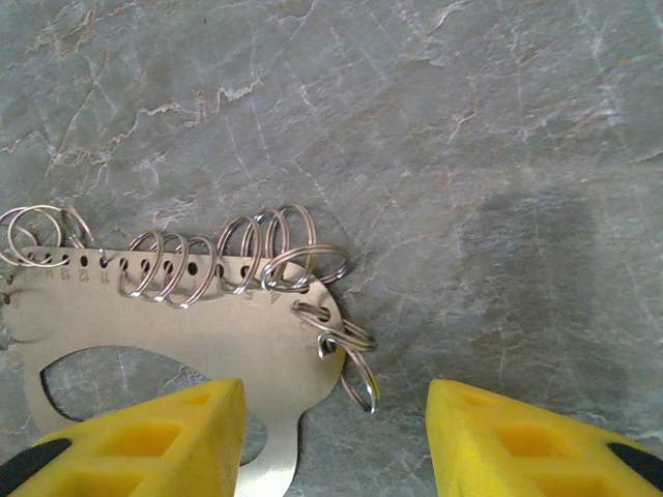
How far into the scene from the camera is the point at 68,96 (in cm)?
15.3

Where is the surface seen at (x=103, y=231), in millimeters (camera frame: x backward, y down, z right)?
(-146, -5, -84)

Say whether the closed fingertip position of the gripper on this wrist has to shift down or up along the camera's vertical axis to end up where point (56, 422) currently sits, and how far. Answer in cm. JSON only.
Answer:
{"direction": "down", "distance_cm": 3.3}

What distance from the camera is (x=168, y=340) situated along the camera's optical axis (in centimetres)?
13.2

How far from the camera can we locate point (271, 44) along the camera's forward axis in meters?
0.117

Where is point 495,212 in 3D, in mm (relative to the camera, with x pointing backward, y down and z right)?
(-94, -8, 37)

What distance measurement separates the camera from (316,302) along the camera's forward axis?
111 millimetres

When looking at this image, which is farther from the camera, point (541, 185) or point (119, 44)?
point (119, 44)

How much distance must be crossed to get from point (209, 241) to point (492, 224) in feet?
0.268

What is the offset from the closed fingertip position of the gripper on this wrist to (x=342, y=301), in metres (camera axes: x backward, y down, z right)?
(-0.016, -0.020, 0.001)

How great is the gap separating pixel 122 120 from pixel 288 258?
3.24 inches

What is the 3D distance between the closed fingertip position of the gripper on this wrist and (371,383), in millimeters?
10

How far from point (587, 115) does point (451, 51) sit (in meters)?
0.034

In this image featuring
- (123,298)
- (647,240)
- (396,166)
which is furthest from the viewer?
(123,298)

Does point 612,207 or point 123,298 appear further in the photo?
point 123,298

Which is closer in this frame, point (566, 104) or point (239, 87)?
point (566, 104)

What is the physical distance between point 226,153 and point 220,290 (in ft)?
0.137

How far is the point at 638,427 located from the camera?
3.27 inches

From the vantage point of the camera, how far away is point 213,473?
72 millimetres

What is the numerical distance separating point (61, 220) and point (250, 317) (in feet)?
0.306

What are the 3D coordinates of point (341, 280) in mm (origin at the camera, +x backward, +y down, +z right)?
(-109, 9, 2)

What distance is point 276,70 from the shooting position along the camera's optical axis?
0.383ft

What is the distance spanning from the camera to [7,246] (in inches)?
6.60

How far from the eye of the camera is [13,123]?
166mm

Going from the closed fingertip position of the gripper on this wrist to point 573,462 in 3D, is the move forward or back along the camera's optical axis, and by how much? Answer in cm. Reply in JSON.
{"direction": "back", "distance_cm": 3.5}

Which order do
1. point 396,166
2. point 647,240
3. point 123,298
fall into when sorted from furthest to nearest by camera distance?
point 123,298 > point 396,166 > point 647,240

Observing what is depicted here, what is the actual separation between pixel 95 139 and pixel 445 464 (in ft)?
0.501
